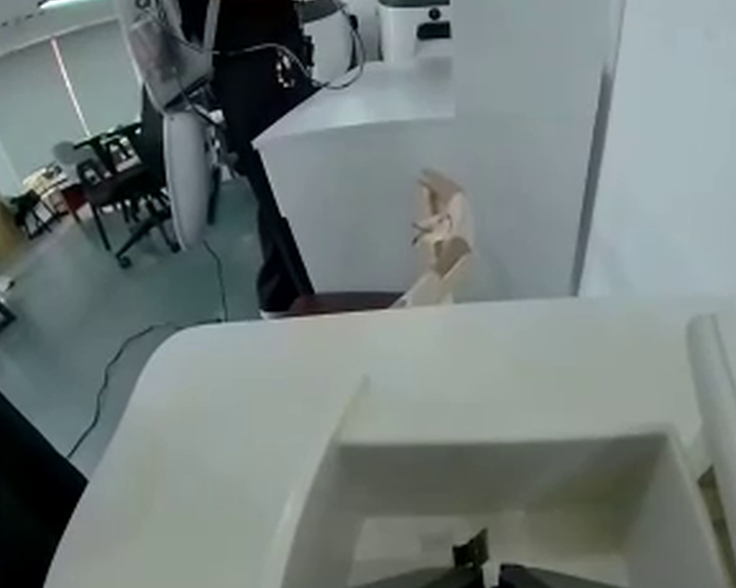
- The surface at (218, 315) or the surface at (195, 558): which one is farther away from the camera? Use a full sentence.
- Given the surface at (218, 315) and the surface at (195, 558), the farther one from the lens is the surface at (218, 315).
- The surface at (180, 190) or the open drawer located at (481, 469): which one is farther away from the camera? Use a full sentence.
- Given the surface at (180, 190) and the open drawer located at (481, 469), the farther one from the lens is the surface at (180, 190).
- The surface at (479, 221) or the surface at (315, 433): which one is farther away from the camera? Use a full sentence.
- Given the surface at (479, 221) and the surface at (315, 433), the farther one from the lens is the surface at (479, 221).
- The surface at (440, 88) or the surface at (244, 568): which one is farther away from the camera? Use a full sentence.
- Given the surface at (440, 88) and the surface at (244, 568), the farther one from the lens is the surface at (440, 88).
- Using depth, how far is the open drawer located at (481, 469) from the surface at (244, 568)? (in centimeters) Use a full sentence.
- Measured in 3D, the distance from the open drawer located at (481, 469) to the surface at (244, 568) is 12.8 centimetres.
